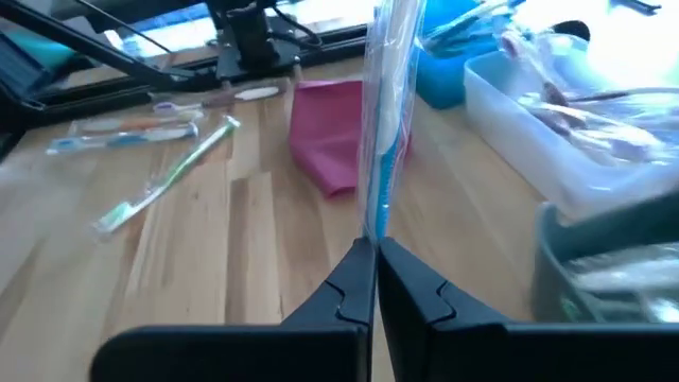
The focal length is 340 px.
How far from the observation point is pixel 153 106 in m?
0.486

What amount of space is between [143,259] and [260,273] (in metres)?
0.115

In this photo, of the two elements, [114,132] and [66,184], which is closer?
[66,184]

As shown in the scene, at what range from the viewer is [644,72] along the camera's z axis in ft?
0.987

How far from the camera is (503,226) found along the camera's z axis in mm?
286

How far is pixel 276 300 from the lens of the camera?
265 millimetres

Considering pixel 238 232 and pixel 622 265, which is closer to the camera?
pixel 622 265

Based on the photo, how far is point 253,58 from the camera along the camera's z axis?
50.4 cm

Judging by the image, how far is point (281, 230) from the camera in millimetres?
313

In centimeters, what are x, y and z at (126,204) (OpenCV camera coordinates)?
(-22.7, 1.4, 35.4)

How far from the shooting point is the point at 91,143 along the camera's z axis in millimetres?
447

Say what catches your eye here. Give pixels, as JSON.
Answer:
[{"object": "clear wrapper", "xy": [383, 118]}]

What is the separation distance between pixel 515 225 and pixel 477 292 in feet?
0.238

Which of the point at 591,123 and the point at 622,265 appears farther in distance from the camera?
the point at 591,123

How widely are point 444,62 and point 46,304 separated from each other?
0.434 metres

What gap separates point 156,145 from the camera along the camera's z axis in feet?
1.409

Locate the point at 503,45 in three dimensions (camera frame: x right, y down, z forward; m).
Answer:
(0.151, -0.140, 0.328)

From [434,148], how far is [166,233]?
11.09 inches
